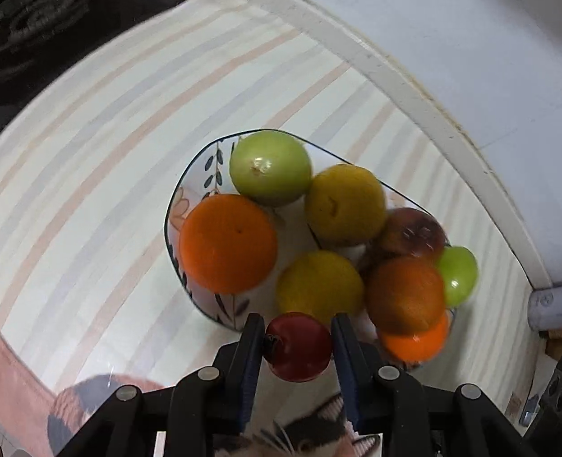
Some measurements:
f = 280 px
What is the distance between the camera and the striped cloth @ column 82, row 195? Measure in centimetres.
18
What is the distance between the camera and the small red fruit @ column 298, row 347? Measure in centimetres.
11
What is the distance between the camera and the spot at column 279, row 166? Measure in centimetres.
17
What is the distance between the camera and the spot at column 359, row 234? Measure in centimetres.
19
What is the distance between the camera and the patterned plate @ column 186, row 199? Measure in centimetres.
19
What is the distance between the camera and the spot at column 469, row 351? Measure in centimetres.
27
